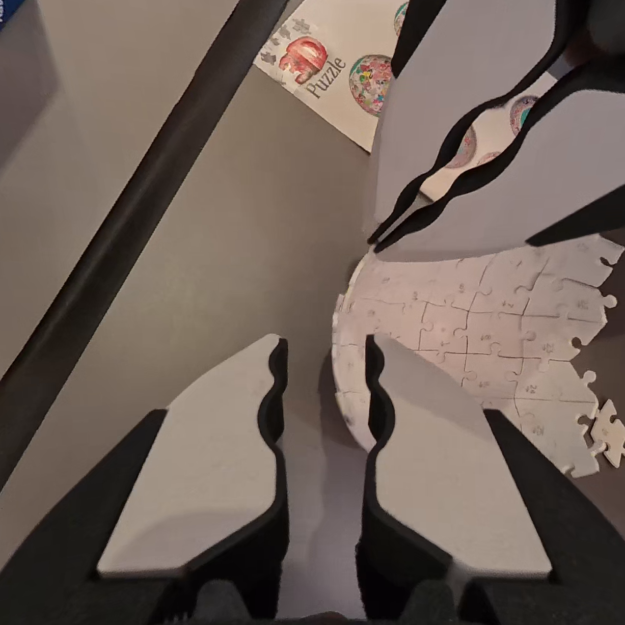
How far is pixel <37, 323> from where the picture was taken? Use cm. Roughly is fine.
about 20cm
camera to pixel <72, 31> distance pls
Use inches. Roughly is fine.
about 10in
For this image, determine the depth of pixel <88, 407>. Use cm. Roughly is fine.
about 20cm
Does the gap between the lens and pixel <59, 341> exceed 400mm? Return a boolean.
false
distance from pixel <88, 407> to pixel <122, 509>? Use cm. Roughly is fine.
about 15cm
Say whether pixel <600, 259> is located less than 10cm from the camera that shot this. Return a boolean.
false
